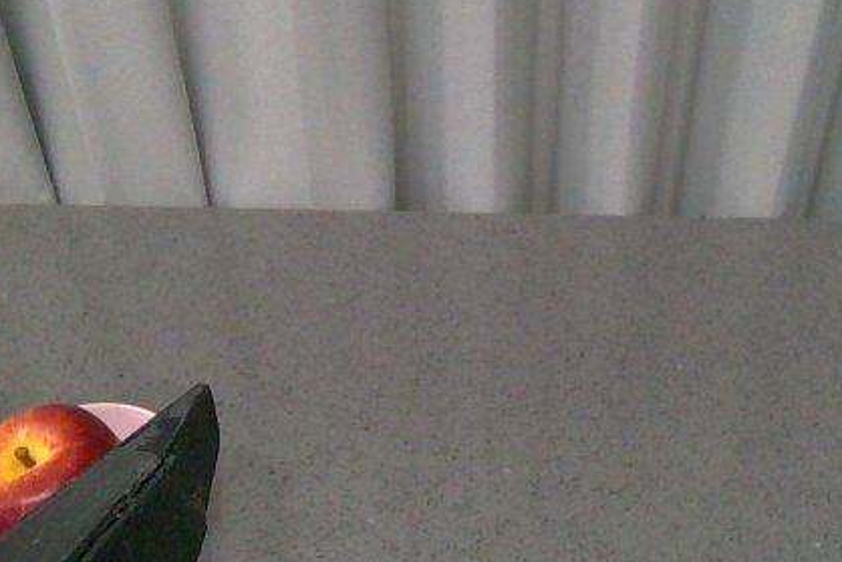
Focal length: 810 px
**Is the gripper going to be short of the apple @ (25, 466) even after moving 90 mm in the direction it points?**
yes

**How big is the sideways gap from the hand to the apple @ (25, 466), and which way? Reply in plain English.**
Measured sideways from the fingers, the position of the apple @ (25, 466) is 203 mm left.

